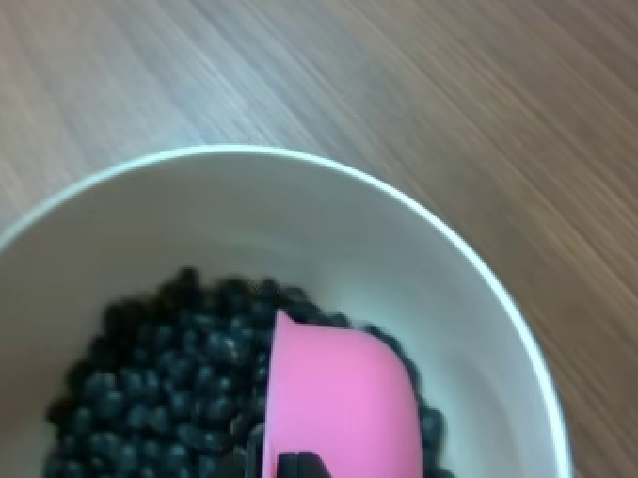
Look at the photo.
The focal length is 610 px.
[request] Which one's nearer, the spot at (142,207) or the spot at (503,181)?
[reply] spot at (142,207)
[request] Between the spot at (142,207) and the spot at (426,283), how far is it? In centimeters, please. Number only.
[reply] 8.9
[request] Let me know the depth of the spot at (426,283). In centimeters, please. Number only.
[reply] 17.7
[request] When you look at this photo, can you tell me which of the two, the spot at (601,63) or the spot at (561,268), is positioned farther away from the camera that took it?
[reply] spot at (601,63)
